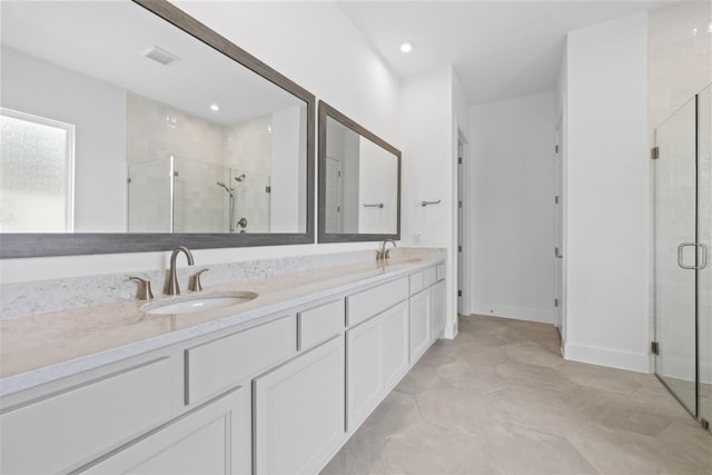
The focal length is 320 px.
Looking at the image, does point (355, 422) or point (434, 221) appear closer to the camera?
point (355, 422)

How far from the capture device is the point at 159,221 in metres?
1.30

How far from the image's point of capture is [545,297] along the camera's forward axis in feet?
13.2

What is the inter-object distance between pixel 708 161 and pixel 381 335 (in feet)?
7.47

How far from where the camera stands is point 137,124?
48.3 inches

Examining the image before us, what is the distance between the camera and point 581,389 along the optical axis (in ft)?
7.45

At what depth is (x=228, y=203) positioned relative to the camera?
1.61 metres

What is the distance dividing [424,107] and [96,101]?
10.1 ft

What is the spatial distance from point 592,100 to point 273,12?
2736 mm

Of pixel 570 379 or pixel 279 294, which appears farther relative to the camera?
pixel 570 379

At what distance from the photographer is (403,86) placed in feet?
11.9

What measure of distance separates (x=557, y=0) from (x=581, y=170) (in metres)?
1.37

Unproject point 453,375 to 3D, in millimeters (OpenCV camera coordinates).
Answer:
(764, 1082, 2480)

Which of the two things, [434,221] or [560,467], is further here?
[434,221]

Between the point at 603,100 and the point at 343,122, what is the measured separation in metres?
2.28

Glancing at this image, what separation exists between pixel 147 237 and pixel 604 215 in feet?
10.9

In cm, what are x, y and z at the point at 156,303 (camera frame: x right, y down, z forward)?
(-74, 24, 117)

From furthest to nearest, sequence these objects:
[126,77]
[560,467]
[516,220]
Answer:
[516,220]
[560,467]
[126,77]

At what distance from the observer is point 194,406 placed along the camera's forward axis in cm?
86

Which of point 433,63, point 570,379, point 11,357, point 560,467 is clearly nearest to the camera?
point 11,357

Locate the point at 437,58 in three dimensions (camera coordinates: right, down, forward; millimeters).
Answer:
(834, -1827, 3225)

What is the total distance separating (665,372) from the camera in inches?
92.7

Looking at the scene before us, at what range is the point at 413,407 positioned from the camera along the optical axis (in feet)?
6.57
